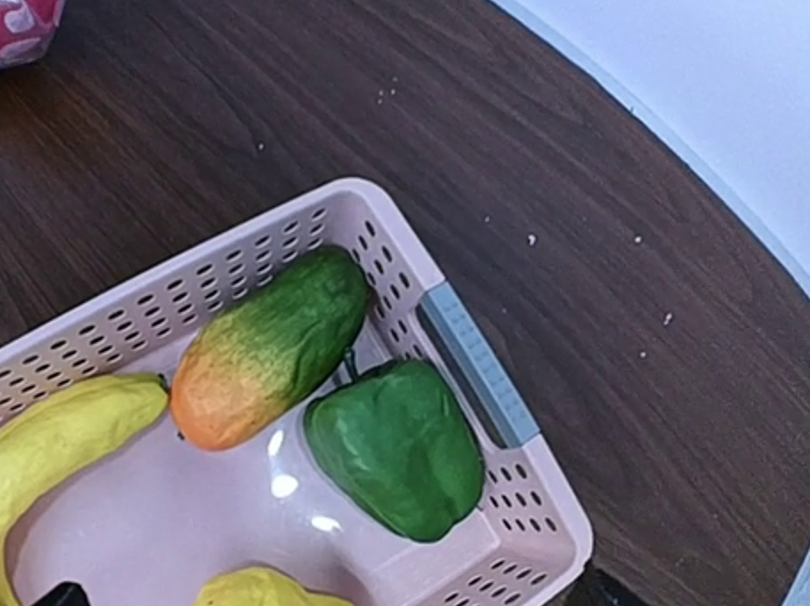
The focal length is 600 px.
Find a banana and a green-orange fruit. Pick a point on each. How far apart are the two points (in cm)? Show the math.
Banana: at (85, 422), depth ≈ 24.7 cm
Green-orange fruit: at (270, 351), depth ≈ 27.0 cm
Offset across the image ≈ 8.6 cm
Depth offset = 27.0 − 24.7 = 2.3 cm
Distance = √(offset across the image² + depth offset²) = √(8.6² + 2.3²) = 8.9 cm
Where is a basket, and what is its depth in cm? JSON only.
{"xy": [163, 516], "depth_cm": 29.2}
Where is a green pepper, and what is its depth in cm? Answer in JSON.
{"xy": [389, 436], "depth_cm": 25.2}
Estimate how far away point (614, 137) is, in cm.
40.4
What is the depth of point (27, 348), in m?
0.23
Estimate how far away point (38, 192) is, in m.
0.34
